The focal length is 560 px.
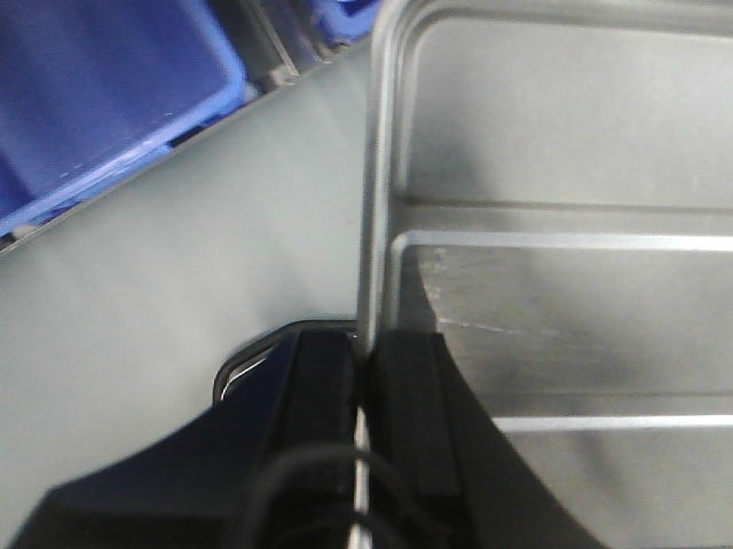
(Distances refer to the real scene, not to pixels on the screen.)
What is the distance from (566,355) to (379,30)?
81 millimetres

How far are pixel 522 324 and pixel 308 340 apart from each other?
0.05 m

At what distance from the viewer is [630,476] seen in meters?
0.14

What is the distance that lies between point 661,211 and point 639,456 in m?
0.06

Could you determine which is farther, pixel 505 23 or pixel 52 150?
pixel 52 150

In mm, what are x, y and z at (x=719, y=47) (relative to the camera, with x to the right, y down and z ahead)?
(75, -41, 116)

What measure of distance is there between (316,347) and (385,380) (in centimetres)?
1.6

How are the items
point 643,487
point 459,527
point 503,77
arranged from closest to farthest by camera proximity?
1. point 459,527
2. point 503,77
3. point 643,487

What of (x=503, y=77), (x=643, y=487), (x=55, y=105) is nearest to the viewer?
(x=503, y=77)

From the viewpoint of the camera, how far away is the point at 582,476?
0.14 m

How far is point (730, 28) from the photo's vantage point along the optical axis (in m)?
0.12

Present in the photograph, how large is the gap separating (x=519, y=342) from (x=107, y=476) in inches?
3.60

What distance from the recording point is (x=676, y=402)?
13.5 centimetres

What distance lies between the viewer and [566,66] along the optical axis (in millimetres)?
113

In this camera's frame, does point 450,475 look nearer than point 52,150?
Yes

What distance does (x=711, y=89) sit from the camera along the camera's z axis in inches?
4.64

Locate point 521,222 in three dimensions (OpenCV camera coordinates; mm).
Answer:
(35, -6, 120)

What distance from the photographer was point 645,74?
0.378 feet

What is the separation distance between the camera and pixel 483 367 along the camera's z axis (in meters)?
0.13

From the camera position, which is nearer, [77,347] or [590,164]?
[590,164]

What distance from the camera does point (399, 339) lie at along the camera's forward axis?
10.4cm

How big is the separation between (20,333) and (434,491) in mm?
993

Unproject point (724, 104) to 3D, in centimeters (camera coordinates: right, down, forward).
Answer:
(7.7, -3.0, 11.9)
